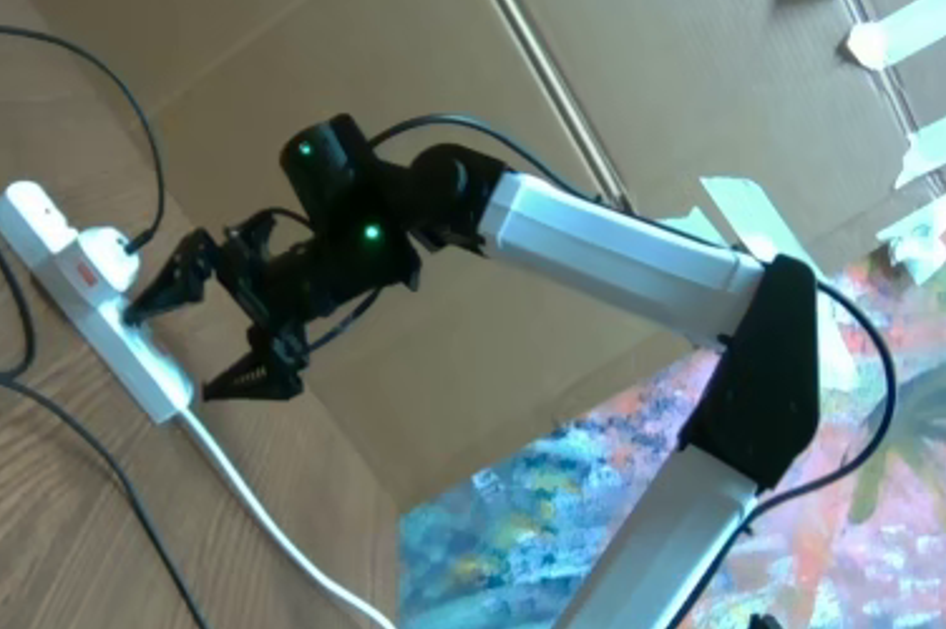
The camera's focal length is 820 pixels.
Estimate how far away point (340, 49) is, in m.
0.913
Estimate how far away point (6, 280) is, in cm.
56.1
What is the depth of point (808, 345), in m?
0.480
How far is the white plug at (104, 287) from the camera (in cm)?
60.6
